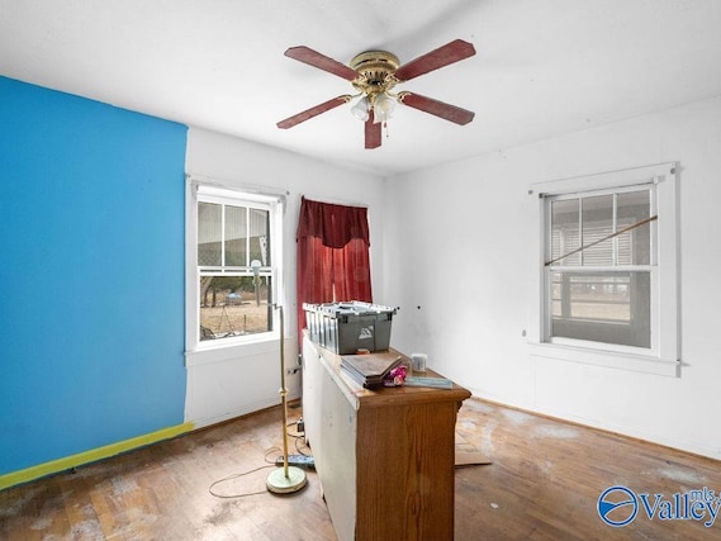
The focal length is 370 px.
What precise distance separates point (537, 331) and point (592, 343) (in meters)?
0.43

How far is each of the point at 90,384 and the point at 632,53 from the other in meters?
4.04

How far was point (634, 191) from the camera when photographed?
3134 mm

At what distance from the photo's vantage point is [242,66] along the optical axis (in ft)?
7.16

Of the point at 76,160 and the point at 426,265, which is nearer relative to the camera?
the point at 76,160

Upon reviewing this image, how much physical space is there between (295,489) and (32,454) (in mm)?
1748

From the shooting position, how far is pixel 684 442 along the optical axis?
2.83m

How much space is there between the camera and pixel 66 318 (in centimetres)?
243

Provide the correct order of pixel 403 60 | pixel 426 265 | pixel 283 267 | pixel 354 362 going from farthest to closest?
1. pixel 426 265
2. pixel 283 267
3. pixel 403 60
4. pixel 354 362

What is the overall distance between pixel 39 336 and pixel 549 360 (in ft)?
13.3

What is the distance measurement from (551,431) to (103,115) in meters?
4.33

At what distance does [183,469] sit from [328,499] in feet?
3.83

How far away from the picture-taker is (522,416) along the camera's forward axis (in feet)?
11.4

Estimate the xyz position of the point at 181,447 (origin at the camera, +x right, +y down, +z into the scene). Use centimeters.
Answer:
(-139, 137, 278)

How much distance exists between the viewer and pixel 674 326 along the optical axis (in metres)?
2.87

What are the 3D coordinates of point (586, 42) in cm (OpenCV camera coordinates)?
(121, -123, 203)

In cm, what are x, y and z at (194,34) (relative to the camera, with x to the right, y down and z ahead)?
(-87, -123, 188)

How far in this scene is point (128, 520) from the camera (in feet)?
6.45

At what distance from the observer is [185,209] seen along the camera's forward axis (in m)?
3.03

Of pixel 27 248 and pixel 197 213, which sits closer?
pixel 27 248

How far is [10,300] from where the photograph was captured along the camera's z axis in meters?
2.23

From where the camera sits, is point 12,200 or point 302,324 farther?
point 302,324

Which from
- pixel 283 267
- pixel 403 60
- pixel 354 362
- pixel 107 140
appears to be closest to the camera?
pixel 354 362
